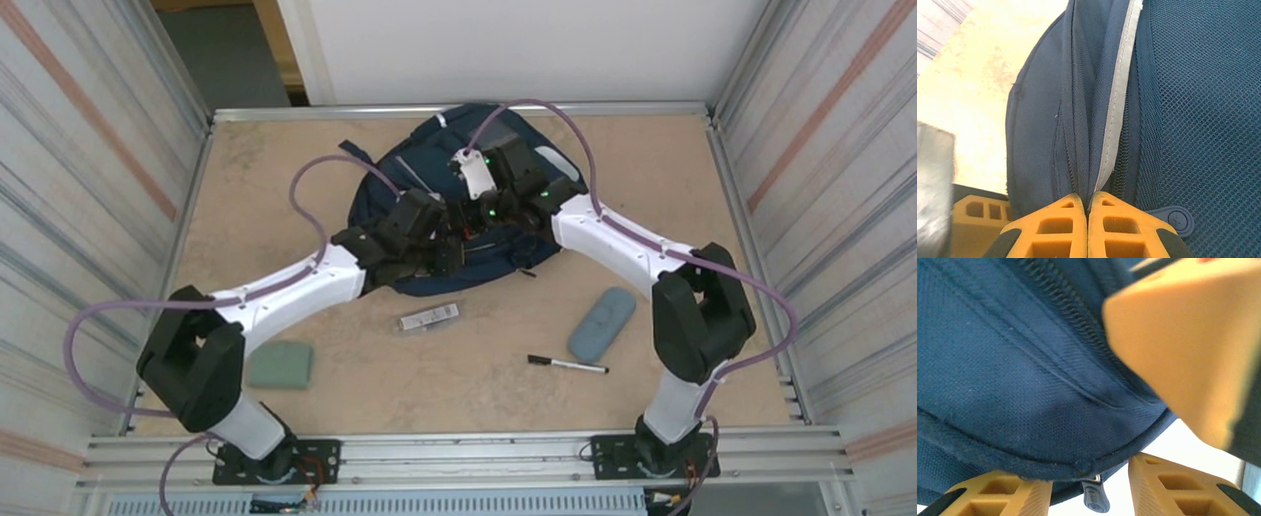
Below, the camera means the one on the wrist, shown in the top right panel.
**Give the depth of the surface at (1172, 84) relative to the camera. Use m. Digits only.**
0.125

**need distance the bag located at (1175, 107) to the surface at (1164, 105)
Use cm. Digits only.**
0.6

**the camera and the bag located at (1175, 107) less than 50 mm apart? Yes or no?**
no

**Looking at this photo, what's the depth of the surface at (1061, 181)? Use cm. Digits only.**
10.8

